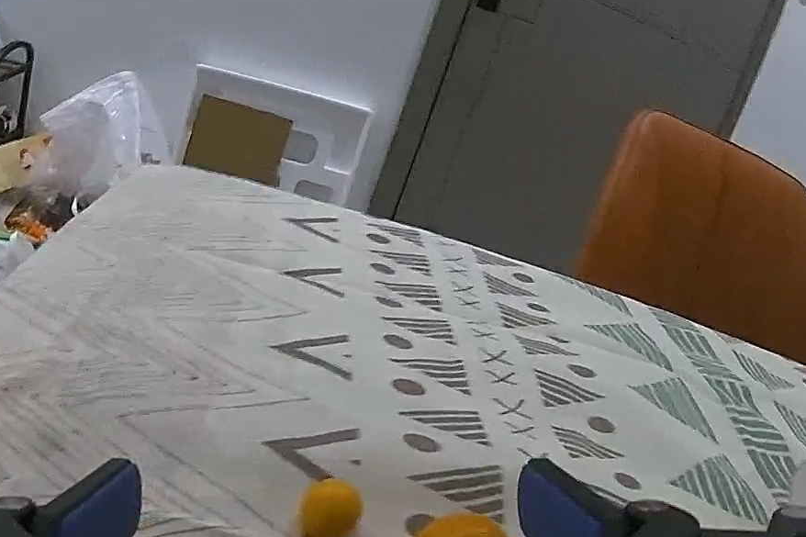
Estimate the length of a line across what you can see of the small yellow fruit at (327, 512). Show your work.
True size: about 2.4 cm
Endpoints: (299, 512), (361, 512)
Size in the image = 361 - 299 = 62 px
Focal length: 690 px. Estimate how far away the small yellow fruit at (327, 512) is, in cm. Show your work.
Distance = focal length * true size / size in the image = 690 * 2.4 / 62 = 26.7 cm
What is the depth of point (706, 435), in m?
0.404
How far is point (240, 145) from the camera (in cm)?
168.4
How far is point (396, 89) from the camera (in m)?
1.654
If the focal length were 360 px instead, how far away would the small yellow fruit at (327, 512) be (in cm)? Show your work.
Distance = focal length * true size / size in the image = 360 * 2.4 / 62 = 13.9 cm
